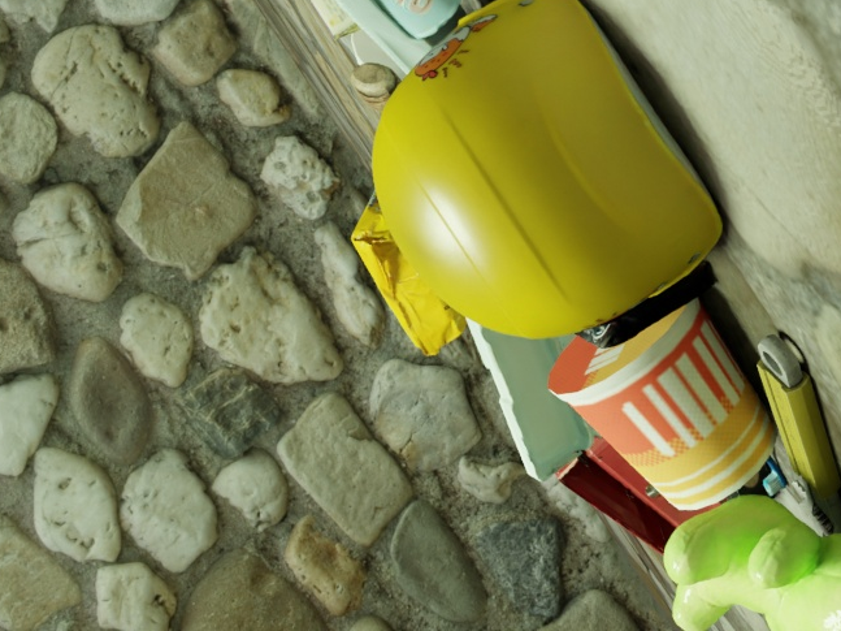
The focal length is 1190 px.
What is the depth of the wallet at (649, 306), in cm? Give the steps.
Edges: (591, 343), (714, 273)
Real size ≈ 9.7 cm
Size in the image = √((714 - 591)² + (343 - 273)²) = 142 px
Distance = focal length · real size / size in the image = 1190 · 9.7 / 142 = 81.3 cm
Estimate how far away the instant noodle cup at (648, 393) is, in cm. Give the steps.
Edges: (576, 336), (686, 510)
Real size ≈ 14.5 cm
Size in the image = √((686 - 576)² + (510 - 336)²) = 206 px
Distance = focal length · real size / size in the image = 1190 · 14.5 / 206 = 83.8 cm
